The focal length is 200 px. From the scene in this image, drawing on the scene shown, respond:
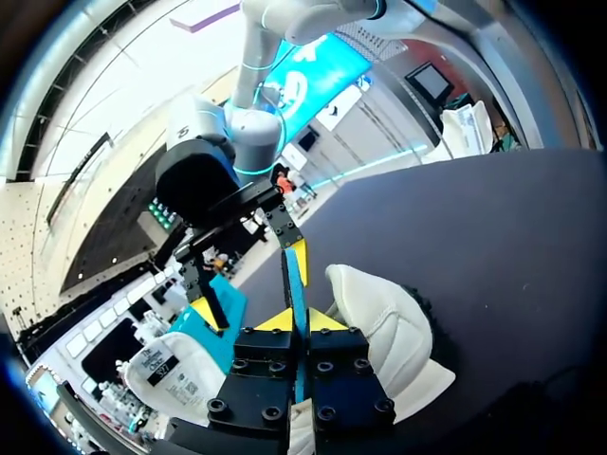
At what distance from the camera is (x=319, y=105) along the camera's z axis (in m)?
1.192

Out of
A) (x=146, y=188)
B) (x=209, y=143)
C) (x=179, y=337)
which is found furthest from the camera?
(x=146, y=188)

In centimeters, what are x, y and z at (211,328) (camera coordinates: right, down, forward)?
(-21.2, 22.7, 40.2)

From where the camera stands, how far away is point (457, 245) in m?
0.182

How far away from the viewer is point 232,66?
409.0 cm

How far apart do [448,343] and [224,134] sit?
0.336 m

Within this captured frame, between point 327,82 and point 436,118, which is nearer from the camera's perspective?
point 327,82

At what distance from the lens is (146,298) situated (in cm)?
485.5

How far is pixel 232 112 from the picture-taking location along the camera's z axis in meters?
0.300

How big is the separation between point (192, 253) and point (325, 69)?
1446 millimetres

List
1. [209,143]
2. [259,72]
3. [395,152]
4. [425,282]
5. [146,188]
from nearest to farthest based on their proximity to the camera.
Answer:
[209,143] → [425,282] → [259,72] → [395,152] → [146,188]

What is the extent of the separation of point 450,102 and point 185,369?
7.273 feet

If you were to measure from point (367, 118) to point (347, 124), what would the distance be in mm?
557

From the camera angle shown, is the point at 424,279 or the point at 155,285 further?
the point at 155,285

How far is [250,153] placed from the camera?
1.011ft

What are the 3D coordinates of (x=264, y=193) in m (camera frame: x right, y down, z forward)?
(-0.035, -0.036, 0.184)

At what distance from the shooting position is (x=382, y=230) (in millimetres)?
352

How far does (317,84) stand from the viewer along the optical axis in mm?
1112

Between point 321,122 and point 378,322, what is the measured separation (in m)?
4.790

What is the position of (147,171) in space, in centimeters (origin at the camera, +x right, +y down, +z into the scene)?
(-478.4, -189.7, 465.8)

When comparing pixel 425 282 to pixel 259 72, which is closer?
pixel 425 282

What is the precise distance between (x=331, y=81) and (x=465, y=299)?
1.438m

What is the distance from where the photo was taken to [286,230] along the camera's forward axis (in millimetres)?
174
